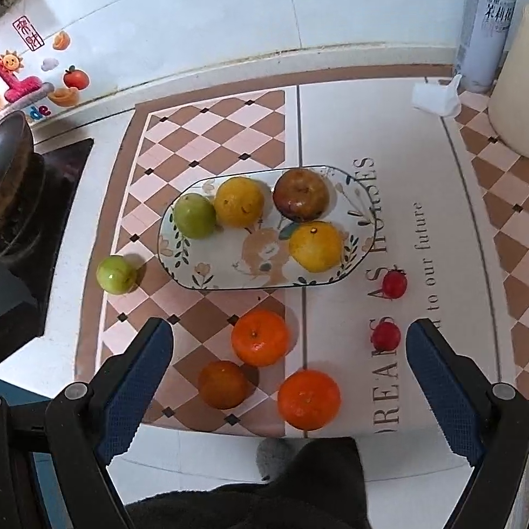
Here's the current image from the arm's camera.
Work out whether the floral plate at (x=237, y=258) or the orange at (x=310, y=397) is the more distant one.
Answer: The floral plate.
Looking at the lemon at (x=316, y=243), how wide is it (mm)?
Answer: 56 mm.
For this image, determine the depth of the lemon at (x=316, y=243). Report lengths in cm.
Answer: 34.4 cm.
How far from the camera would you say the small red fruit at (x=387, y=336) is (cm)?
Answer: 32.9 cm.
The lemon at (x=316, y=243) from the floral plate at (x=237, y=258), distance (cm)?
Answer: 11.6 cm.
